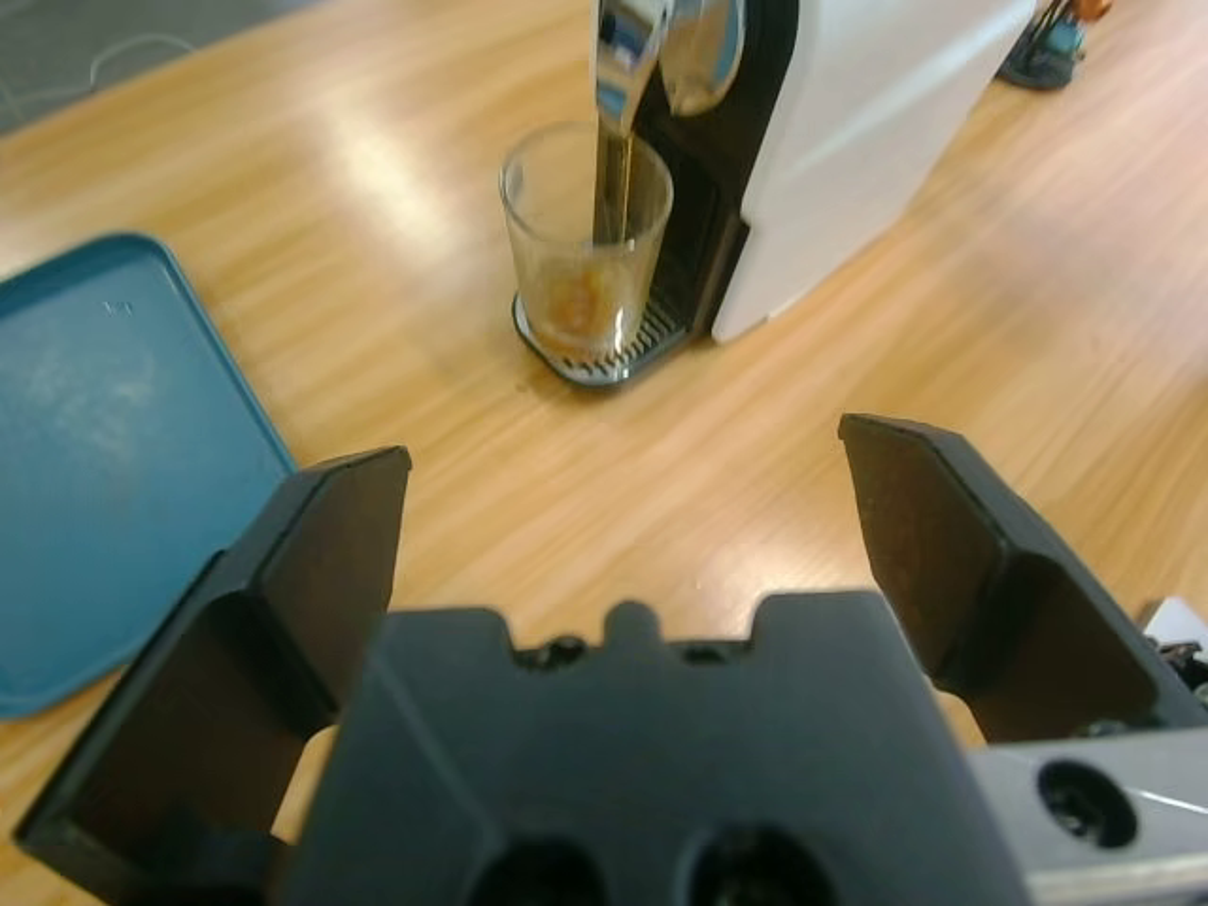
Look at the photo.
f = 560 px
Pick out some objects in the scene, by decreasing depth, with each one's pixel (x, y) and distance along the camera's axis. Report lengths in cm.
1. small figurine: [1046, 55], 46.0 cm
2. clear glass cup: [586, 218], 30.0 cm
3. blue tray: [134, 450], 28.4 cm
4. white plastic object: [874, 93], 22.0 cm
5. white coffee machine: [791, 134], 20.2 cm

